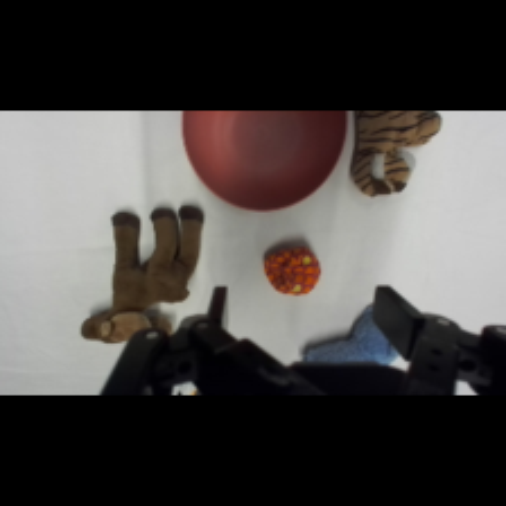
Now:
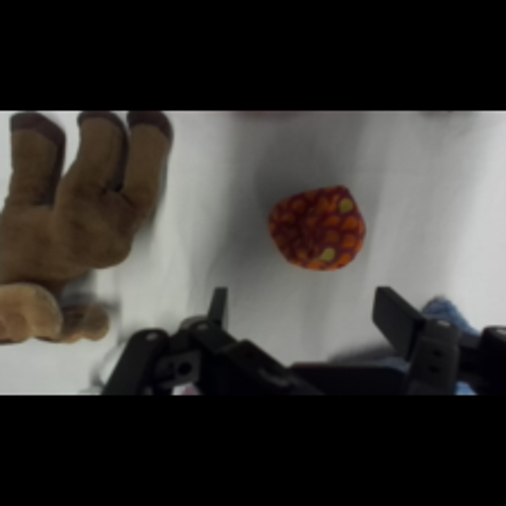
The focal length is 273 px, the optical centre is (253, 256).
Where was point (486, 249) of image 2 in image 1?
[401, 273]
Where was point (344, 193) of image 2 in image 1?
[306, 253]
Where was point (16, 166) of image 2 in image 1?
[119, 246]
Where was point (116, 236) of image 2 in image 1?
[181, 286]
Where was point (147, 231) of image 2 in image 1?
[190, 272]
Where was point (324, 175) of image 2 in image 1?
[296, 235]
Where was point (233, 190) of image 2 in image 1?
[241, 246]
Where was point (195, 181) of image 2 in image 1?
[218, 242]
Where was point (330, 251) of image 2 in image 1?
[299, 286]
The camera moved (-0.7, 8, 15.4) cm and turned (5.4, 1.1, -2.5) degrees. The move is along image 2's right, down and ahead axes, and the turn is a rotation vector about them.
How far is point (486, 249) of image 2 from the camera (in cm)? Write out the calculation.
Same point in image 1: (401, 273)
Lens distortion: small
With the camera's turn undone = (401, 273) rotated by (-5.4, -1.1, 2.5) degrees = (394, 305)
Disparity in x = 394 − 486 = -92 px
Pixels from centre = 394 − 253 = 141 px
Depth = (focal length × move right − pixels from centre × move ahead) ÷ disparity = (273 × (-0.7) − 141 × 15.4) ÷ (-92) = (-191.1 − 2171.4) ÷ (-92) = -2362.5 ÷ (-92) = 25.7 cm
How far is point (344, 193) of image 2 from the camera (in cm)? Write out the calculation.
Same point in image 1: (306, 253)
Lens distortion: small
With the camera's turn undone = (306, 253) rotated by (-5.4, -1.1, 2.5) degrees = (300, 281)
Disparity in y = 281 − 193 = 88 px
Pixels from centre = 281 − 256 = 25 px
Depth = (focal length × move down − pixels from centre × move ahead) ÷ disparity = (273 × 8 − 25 × 15.4) ÷ 88 = (2184 − 385) ÷ 88 = 1799 ÷ 88 = 20.4 cm
